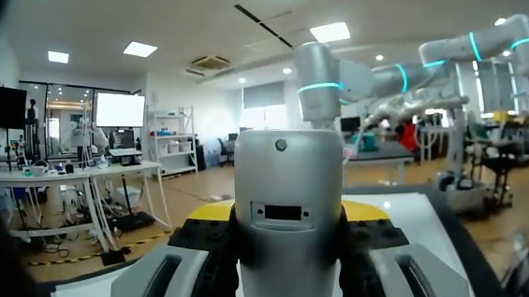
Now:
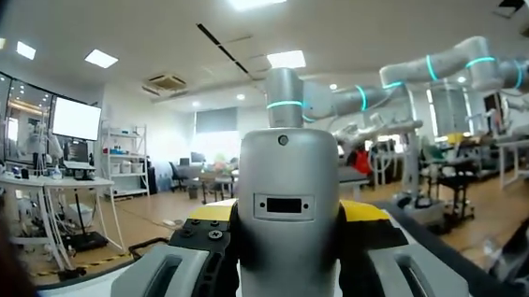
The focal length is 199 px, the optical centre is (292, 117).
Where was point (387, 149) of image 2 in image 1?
[433, 124]
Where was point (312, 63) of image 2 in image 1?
[357, 35]
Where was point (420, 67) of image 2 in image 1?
[464, 45]
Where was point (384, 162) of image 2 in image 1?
[430, 136]
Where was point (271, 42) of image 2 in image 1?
[312, 16]
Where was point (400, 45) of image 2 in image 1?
[443, 15]
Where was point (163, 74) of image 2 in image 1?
[205, 55]
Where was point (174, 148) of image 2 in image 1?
[223, 125]
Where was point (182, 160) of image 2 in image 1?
[230, 135]
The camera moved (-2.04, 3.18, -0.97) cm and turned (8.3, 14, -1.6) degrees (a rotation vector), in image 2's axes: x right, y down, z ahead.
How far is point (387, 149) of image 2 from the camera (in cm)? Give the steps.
Same point in image 1: (433, 124)
Lens distortion: too large to triangulate
Depth by eye ≈ 470.3 cm
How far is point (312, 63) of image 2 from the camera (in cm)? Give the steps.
Same point in image 1: (357, 35)
Lens distortion: too large to triangulate
Depth by eye ≈ 372.7 cm
